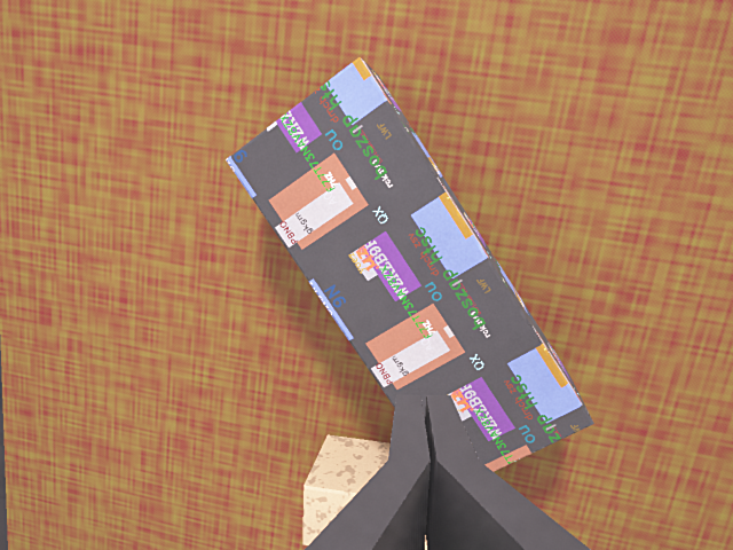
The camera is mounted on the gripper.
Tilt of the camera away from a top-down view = 16 degrees
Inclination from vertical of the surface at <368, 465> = 0 degrees
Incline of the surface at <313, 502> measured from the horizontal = 0 degrees
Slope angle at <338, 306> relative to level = 0 degrees
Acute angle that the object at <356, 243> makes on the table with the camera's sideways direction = 56 degrees
